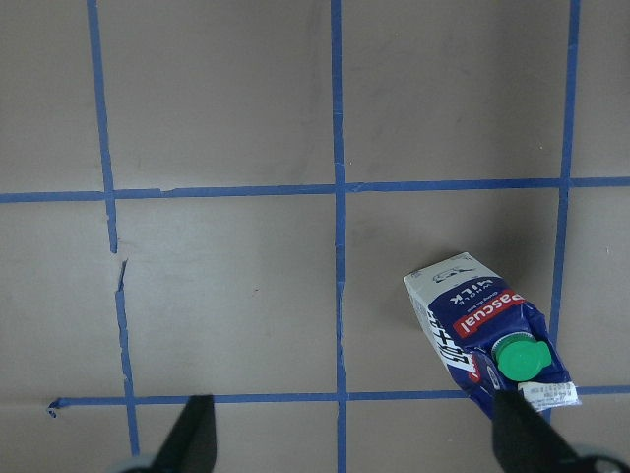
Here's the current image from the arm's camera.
How far into the scene is point (76, 423), counting from the camera? Answer in a sentence.
The distance from the camera to point (76, 423) is 53.2 cm.
Camera-to-point (24, 38) range? Answer in a sentence.
By my estimate, point (24, 38) is 45.3 cm from the camera.
What's the distance to point (114, 270) from the camera position? Answer in a sentence.
From the lens, point (114, 270) is about 49.7 cm away.
From where this photo was taken, how far away is point (460, 114)? Answer in a sentence.
The distance from the camera to point (460, 114) is 46.4 cm.
How far is point (21, 98) from where the picture was taken? Answer in a sentence.
Point (21, 98) is at a depth of 46.4 cm.
Work out how far point (64, 312) is from the camera's viewpoint. Answer in a sentence.
Relative to the camera, point (64, 312) sits at a depth of 50.7 cm.
